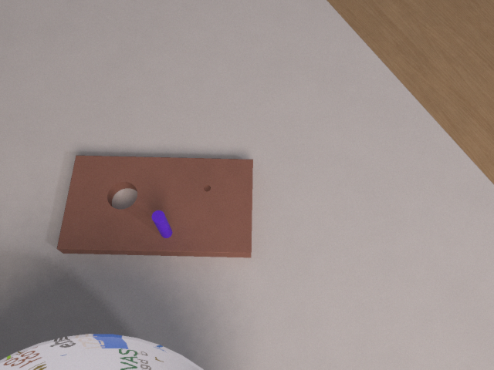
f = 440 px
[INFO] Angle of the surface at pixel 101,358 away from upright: 23°
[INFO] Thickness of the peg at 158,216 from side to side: 1 centimeter
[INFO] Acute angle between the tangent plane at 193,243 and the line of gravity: 90°
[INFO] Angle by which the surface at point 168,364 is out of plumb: 20°
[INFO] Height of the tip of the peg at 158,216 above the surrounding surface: 4 centimeters
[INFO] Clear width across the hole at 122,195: 3 centimeters
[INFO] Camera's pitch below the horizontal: 66°
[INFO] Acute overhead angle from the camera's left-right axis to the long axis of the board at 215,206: 1°
